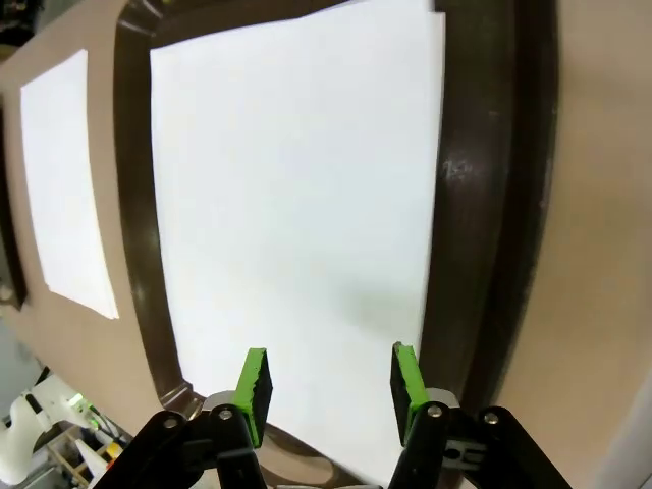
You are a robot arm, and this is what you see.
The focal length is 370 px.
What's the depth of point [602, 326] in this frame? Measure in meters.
0.16

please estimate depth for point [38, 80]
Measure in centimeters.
32

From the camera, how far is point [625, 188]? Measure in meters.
0.14

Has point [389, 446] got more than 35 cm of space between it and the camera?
no

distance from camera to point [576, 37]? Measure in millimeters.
127

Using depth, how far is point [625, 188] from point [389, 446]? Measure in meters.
0.23

